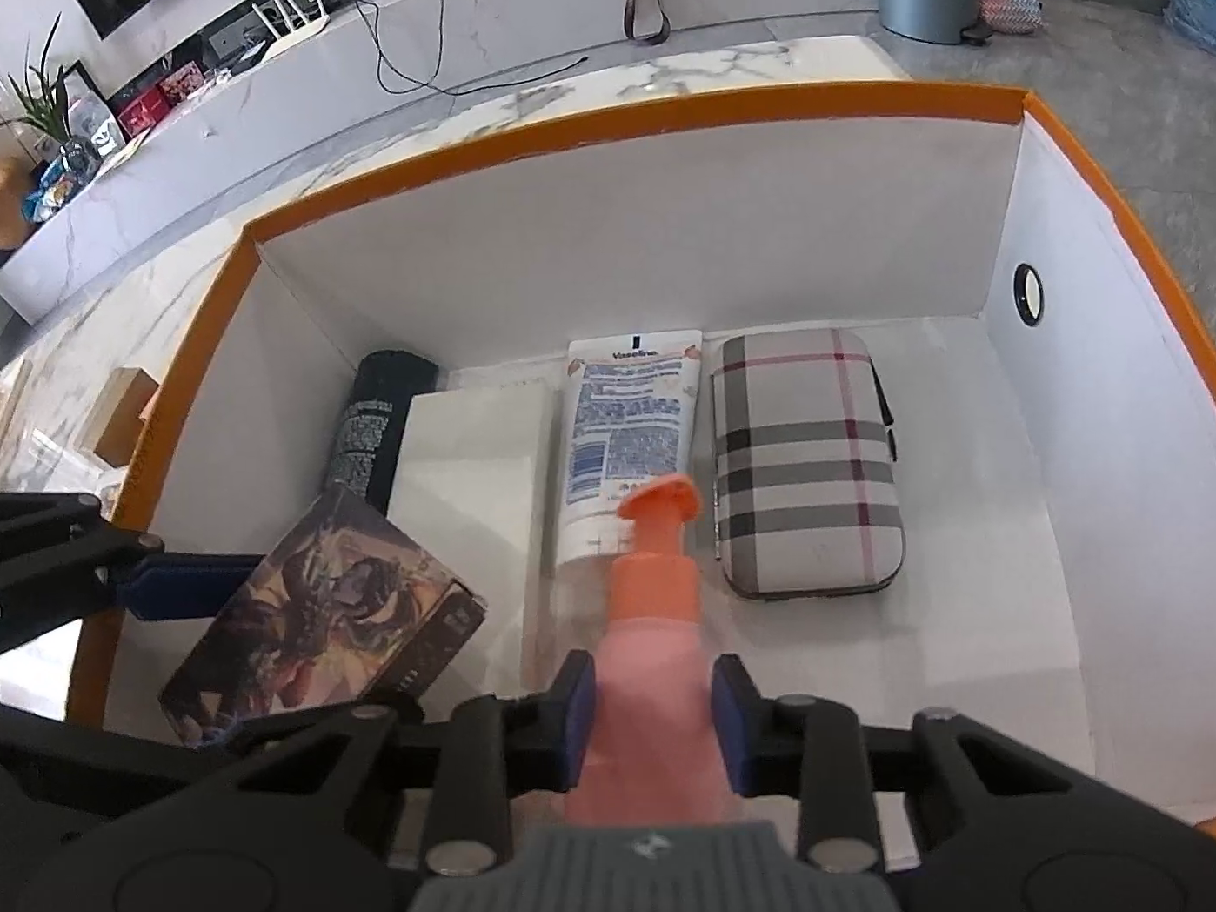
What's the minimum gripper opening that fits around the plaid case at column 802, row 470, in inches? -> 2.5
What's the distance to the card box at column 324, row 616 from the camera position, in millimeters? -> 147
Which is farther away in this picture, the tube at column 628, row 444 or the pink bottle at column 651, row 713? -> tube
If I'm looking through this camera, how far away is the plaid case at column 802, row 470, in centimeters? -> 21.4
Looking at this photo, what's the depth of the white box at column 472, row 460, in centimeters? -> 23.5
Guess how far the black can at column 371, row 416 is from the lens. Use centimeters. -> 25.3
